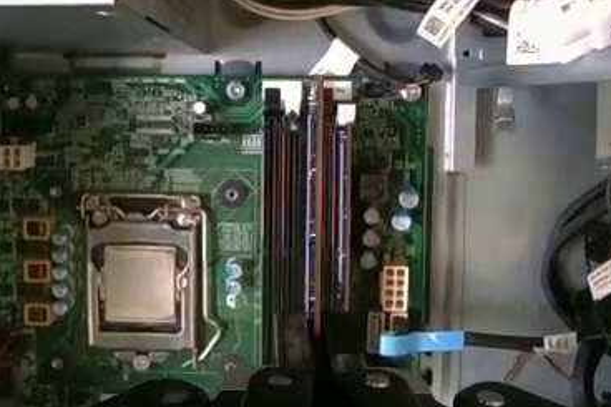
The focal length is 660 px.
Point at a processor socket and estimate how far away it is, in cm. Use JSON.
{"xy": [146, 243], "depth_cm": 27.4}
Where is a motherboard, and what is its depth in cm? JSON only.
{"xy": [93, 236], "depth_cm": 27.4}
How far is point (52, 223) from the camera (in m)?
0.275
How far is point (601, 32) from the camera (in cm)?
15.0
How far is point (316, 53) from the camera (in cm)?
27.9
